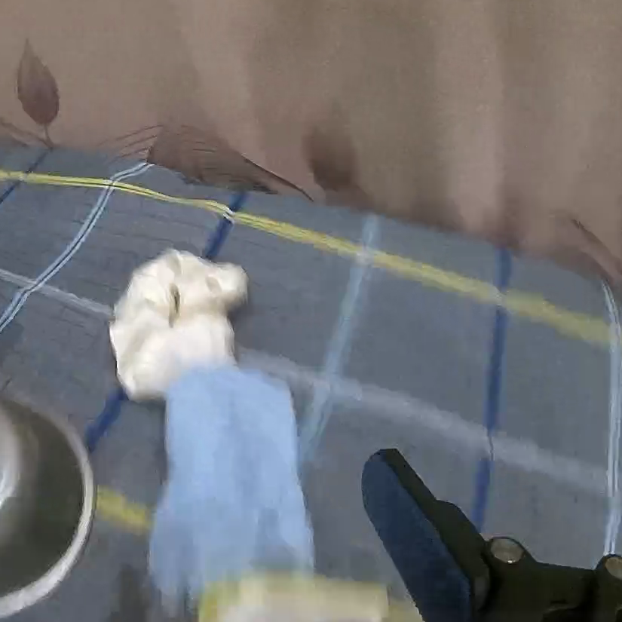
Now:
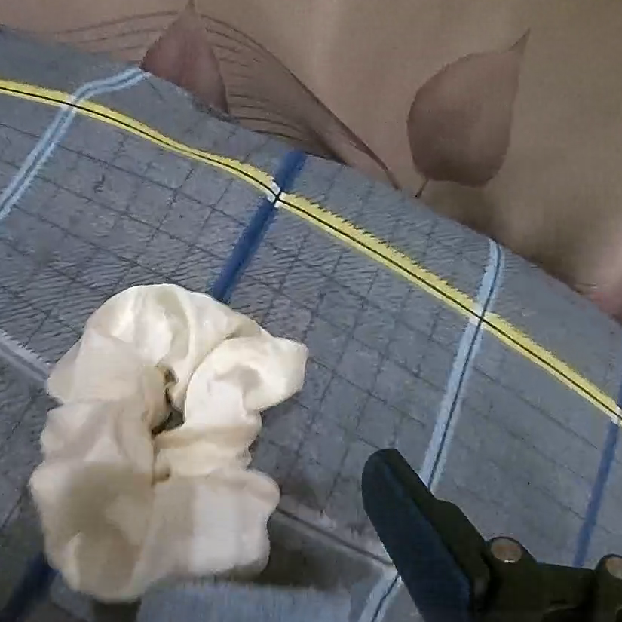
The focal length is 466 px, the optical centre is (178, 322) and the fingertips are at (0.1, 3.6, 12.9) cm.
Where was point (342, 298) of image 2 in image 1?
[276, 258]
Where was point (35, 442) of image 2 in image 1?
[108, 342]
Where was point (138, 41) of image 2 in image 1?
[142, 146]
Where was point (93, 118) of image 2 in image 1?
[124, 191]
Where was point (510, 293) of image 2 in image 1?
[391, 239]
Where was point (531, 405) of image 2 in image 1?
[422, 301]
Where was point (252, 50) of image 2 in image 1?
[210, 141]
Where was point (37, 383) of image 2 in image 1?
[107, 317]
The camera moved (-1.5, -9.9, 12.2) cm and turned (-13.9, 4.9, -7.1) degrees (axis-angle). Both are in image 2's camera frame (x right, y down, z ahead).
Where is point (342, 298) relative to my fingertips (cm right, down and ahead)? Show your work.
Same point in image 1: (276, 258)
Lens distortion: small
Corrected for the turn = (276, 258) rotated by (13.9, -4.9, 7.1) degrees = (254, 150)
Shift in y = 150 - 298 = -148 px
Pixels from centre = 150 - 322 = -172 px
Depth = (focal length × move down - pixels from centre × move ahead) / shift = (466 × (-9.9) - (-172) × 12.2) / (-148) = (-4613.4 - (-2098.4)) / (-148) = -2515 / (-148) = 17.0 cm
Right of the camera ≈ 6.3 cm
Down from the camera ≈ -0.9 cm
Offset = (right, down, depth) - fingertips = (6.3, -0.9, 17.0) - (0.1, 3.6, 12.9) = (6.2, -4.5, 4.1) cm
Between the fingers? no
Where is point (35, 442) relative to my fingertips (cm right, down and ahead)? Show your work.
Same point in image 1: (108, 342)
Lens distortion: small
Corrected for the turn = (108, 342) rotated by (13.9, -4.9, 7.1) degrees = (70, 215)
Shift in y = 215 - 442 = -227 px
Pixels from centre = 215 - 322 = -107 px
Depth = (focal length × move down - pixels from centre × move ahead) / shift = (466 × (-9.9) - (-107) × 12.2) / (-227) = (-4613.4 - (-1305.4)) / (-227) = -3308 / (-227) = 14.6 cm
Right of the camera ≈ -4.7 cm
Down from the camera ≈ 4.0 cm
Offset = (right, down, depth) - fingertips = (-4.7, 4.0, 14.6) - (0.1, 3.6, 12.9) = (-4.8, 0.4, 1.7) cm
Between the fingers? maybe
